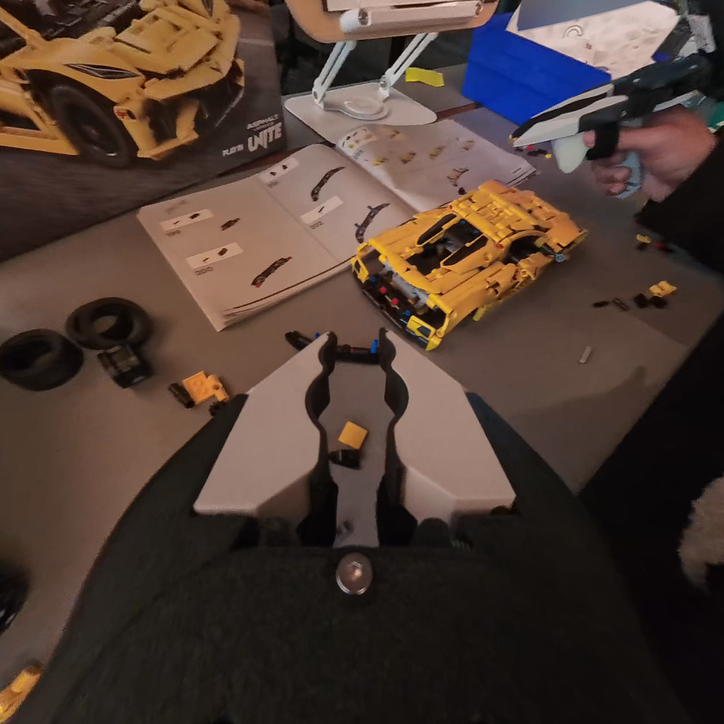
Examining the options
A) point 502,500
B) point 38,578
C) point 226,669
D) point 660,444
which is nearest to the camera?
point 226,669

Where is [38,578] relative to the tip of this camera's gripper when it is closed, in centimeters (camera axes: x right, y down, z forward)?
(-18.5, 13.8, 2.1)

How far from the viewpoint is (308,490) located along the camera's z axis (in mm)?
69

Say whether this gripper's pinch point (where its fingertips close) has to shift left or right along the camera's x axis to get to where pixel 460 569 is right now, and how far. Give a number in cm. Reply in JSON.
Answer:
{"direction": "right", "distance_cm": 1.6}

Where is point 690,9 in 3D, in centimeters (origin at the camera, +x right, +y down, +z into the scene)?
(29.8, -31.9, 27.5)

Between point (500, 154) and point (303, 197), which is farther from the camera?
point (500, 154)

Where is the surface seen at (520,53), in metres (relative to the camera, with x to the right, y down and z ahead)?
(0.256, -0.499, 0.491)

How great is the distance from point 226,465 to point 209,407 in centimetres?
18.4

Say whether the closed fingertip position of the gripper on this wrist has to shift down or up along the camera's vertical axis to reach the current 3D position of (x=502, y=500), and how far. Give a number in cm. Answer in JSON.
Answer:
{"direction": "down", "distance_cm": 4.4}

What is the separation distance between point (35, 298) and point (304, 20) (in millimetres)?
381

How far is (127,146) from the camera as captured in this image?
0.976ft

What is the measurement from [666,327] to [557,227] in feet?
0.53

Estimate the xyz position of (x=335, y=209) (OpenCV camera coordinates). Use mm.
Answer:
(-31, -178, 354)

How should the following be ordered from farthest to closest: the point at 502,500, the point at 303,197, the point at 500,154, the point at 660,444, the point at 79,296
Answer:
the point at 500,154, the point at 303,197, the point at 79,296, the point at 660,444, the point at 502,500

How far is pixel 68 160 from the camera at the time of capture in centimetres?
27.3

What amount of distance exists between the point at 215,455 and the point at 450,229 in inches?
10.89

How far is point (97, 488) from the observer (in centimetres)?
19.9

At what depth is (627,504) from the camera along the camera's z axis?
21.3 cm

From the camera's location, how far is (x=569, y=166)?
35.5cm

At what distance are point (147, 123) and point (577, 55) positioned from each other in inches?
26.24

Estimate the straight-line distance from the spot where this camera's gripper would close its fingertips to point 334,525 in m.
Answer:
0.13

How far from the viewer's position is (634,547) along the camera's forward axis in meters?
0.20

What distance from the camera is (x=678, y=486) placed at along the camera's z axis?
219 mm

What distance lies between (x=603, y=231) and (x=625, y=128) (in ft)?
0.41

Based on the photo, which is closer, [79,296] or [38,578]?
[38,578]

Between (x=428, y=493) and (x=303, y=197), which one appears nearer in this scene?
(x=428, y=493)

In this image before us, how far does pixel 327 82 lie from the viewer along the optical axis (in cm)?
44.7
